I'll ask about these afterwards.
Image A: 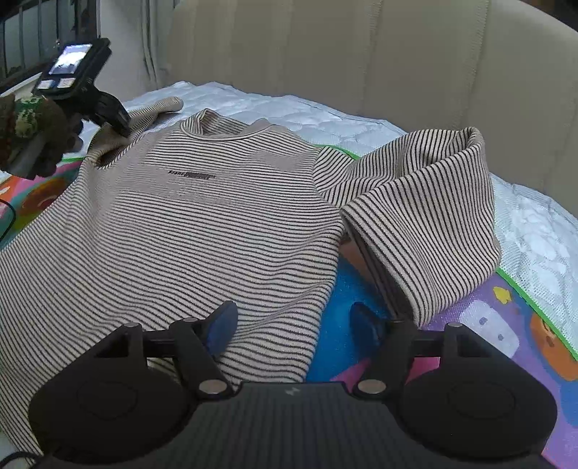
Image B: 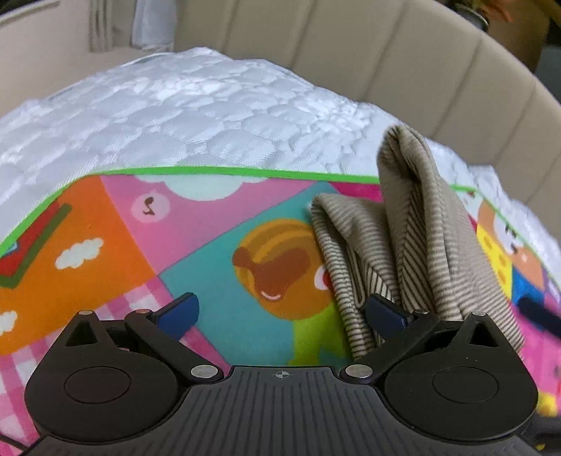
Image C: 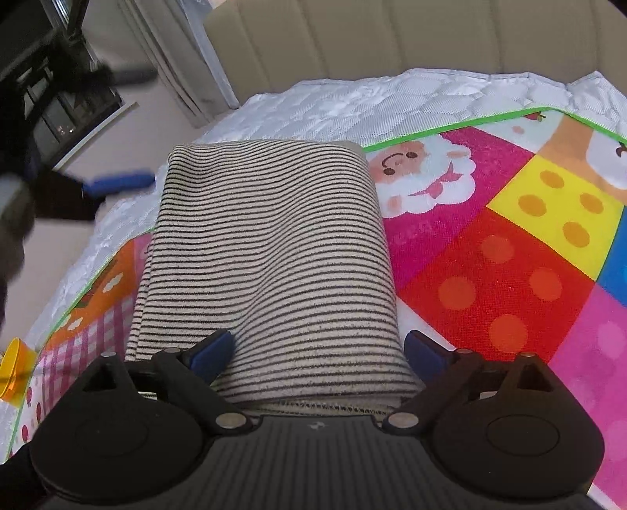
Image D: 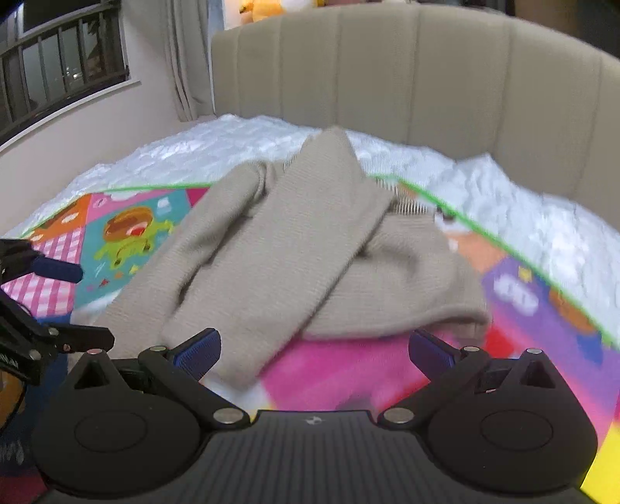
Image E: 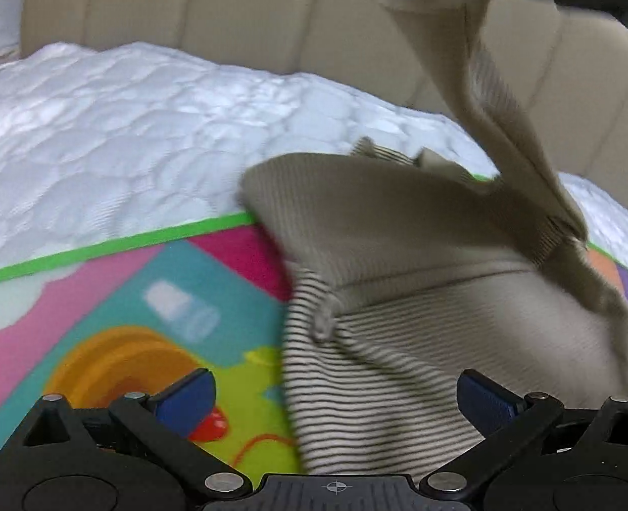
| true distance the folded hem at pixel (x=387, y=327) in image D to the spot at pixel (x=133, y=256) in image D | 12.4 inches |
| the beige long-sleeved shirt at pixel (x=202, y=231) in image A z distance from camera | 7.8 inches |
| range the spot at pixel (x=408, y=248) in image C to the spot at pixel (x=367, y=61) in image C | 19.4 inches |
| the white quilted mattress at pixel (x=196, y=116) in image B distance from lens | 12.1 inches |
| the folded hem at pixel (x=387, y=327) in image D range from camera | 7.8 inches |
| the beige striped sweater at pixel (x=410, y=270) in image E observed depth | 8.9 inches |
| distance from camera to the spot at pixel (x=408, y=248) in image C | 7.3 inches |
